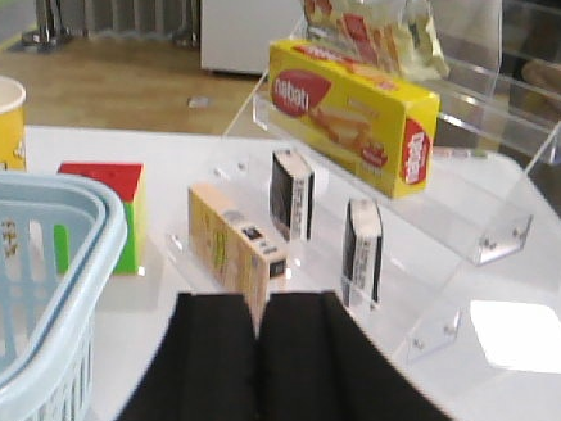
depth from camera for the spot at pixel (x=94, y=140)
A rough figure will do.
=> By my estimate, the spot at pixel (x=94, y=140) is 0.93 meters from the camera.
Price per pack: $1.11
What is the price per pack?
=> $1.11
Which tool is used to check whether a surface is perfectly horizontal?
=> A spirit level
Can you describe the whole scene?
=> A white table holds a clear stepped display with a yellow snack box, a shiny crumpled packet and several small packs on its levels. To the left are a light blue basket, a red and green box and part of a yellow object. Dark gripper fingers reach in from the bottom edge, and a brownish floor is visible behind the table.
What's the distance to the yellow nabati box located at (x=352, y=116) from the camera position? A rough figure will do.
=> The estimated depth of the yellow nabati box located at (x=352, y=116) from the camera is 0.54 meters.
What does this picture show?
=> It shows a few packaged goods on clear tiered shelves on a white table, with a pale blue basket to the left and a dark gripper at the bottom.
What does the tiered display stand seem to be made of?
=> Clear plastic
